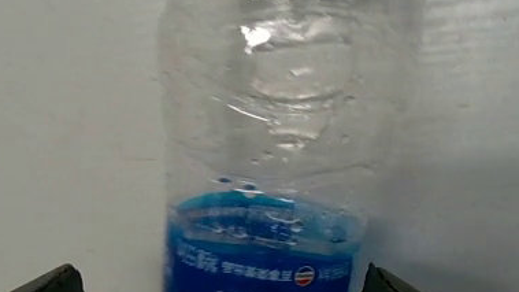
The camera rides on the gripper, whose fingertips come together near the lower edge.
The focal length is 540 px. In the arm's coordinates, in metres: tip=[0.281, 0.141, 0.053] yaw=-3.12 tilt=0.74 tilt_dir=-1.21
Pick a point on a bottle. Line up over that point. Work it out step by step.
Bottle: pixel (292, 21)
Spot straight below the gripper: (222, 280)
Offset right in the image ≈ 0.010 m
Offset up in the image ≈ 0.074 m
Image right, in the arm's axes = (cos(yaw), sin(yaw)) = (cos(-3.12), sin(-3.12)) = (-1.000, -0.022)
Image up, in the arm's axes = (-sin(yaw), cos(yaw)) = (0.022, -1.000)
Move = offset right * image right + offset up * image up = 0.010 * (-1.000, -0.022) + 0.074 * (0.022, -1.000) = (-0.008, -0.074) m
New position = tip + move = (0.281, 0.141) + (-0.008, -0.074) = (0.273, 0.067) m
Length of the move = sqrt((-0.008)^2 + (-0.074)^2) = 0.074 m
Lined up already (within 0.02 m)? 0.074 >= 0.02, so no
